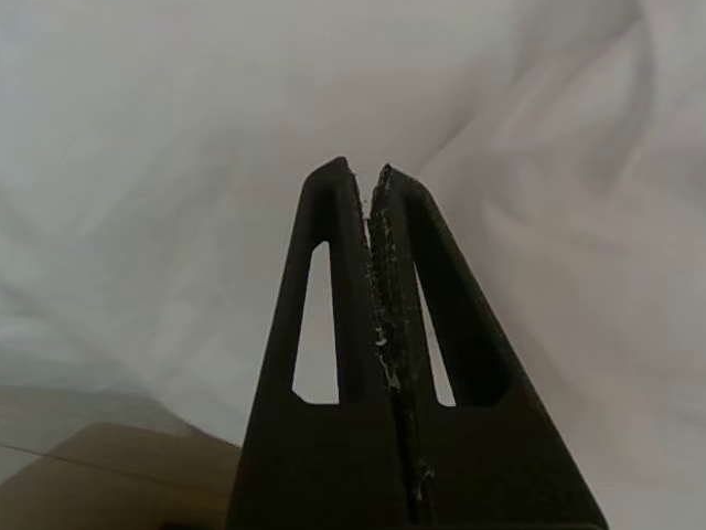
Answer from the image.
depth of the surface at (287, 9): 15 cm
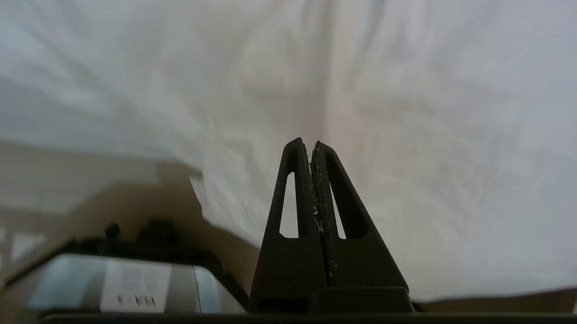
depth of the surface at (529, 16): 15 cm
